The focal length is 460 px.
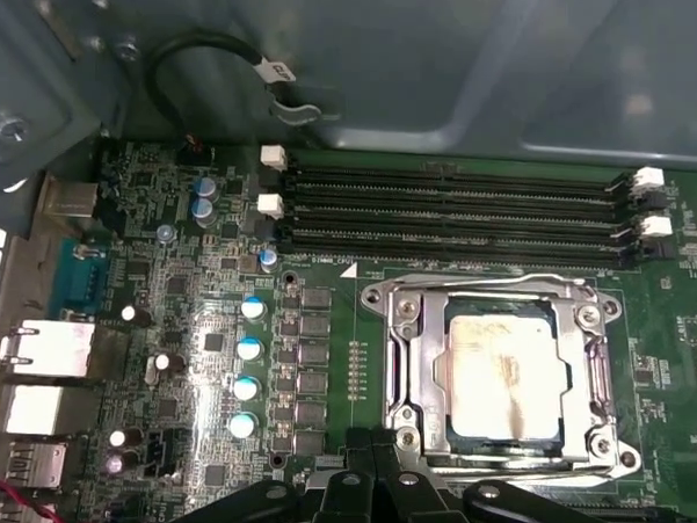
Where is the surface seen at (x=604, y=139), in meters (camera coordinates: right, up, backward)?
(0.103, 0.049, -0.187)

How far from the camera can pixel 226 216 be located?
0.183 meters

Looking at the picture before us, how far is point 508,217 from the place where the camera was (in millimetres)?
190

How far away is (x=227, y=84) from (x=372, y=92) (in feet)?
0.168

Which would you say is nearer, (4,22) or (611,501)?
(4,22)

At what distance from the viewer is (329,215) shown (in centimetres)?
18.2

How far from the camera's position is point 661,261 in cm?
19.0

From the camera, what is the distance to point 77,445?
147 millimetres

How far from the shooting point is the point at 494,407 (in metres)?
0.162

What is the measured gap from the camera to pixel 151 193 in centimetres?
18.4

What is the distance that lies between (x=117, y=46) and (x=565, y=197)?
174 millimetres

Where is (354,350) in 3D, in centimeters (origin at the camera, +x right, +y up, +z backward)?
(0.2, -3.3, -17.1)

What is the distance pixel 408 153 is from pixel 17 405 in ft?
0.542

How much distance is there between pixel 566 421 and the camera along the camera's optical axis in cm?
16.2

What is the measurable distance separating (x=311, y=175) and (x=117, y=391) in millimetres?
109

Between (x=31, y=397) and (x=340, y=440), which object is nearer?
(x=31, y=397)

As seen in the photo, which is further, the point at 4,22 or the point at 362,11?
the point at 362,11

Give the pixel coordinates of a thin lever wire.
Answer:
[493,282]

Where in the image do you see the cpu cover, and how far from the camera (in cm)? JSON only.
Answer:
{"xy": [418, 338], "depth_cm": 16.9}

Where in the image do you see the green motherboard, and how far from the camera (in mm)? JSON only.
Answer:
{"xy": [181, 372], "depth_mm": 165}
